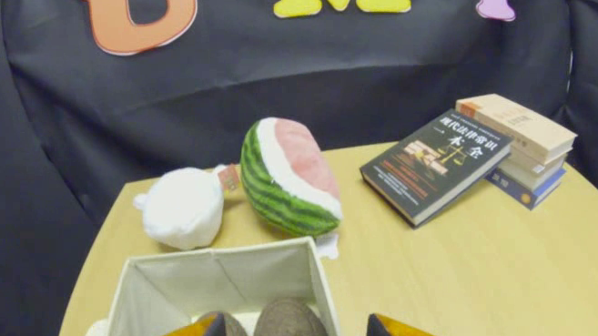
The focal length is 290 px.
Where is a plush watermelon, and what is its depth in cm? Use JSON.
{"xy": [286, 177], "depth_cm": 42.5}
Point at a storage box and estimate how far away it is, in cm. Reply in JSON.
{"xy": [177, 286], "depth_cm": 29.4}
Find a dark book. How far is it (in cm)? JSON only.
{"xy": [436, 163], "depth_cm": 49.7}
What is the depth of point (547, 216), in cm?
44.1
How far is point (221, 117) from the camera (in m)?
0.706
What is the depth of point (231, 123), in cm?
71.9
